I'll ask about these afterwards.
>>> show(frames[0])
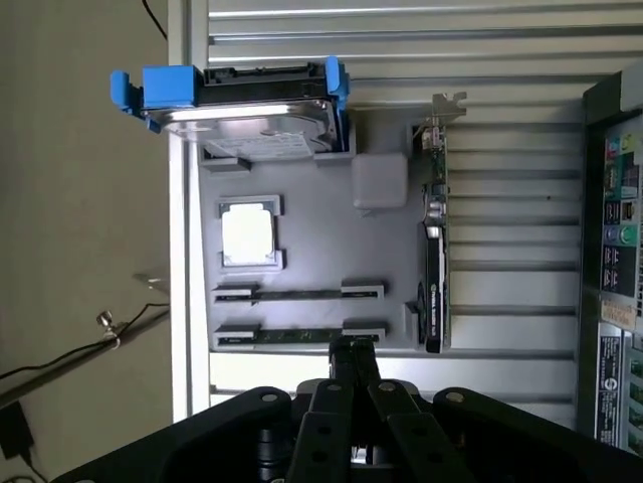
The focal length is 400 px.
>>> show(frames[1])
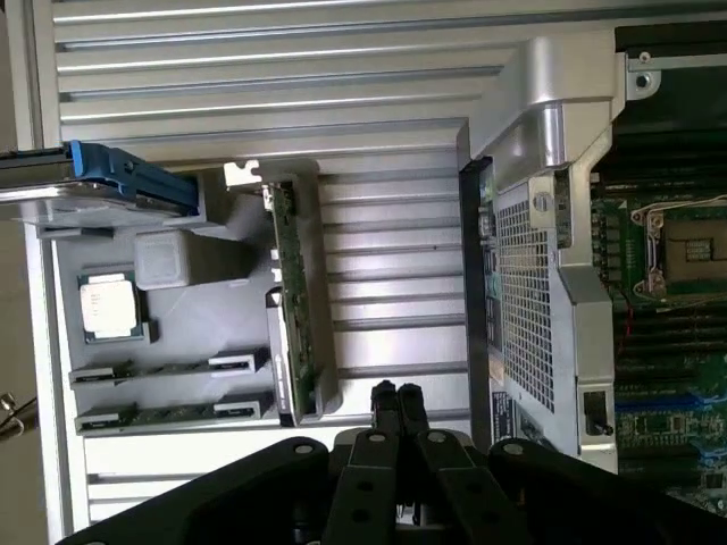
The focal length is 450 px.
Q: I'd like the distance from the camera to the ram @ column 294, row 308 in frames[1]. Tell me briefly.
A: About 301 millimeters.
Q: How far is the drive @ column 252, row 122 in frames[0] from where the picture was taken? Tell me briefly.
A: It's 213 millimeters away.
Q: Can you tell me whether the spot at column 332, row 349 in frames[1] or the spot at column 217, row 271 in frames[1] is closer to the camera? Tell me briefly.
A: I'd say the spot at column 217, row 271 in frames[1].
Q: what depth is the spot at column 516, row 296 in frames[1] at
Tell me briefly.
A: It's about 274 millimeters away.
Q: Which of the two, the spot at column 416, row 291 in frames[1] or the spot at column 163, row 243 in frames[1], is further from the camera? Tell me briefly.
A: It would be the spot at column 416, row 291 in frames[1].
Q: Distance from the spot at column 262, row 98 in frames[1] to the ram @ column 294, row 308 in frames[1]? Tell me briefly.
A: Best guess: 179 millimeters.
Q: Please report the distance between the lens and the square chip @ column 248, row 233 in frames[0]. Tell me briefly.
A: 338 millimeters, roughly.
